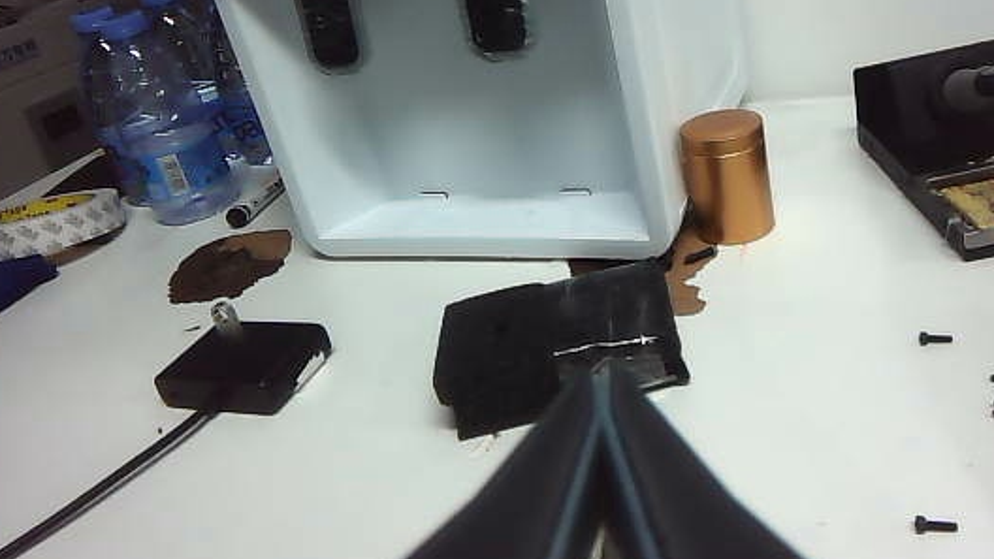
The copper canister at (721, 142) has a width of 4.3 cm.
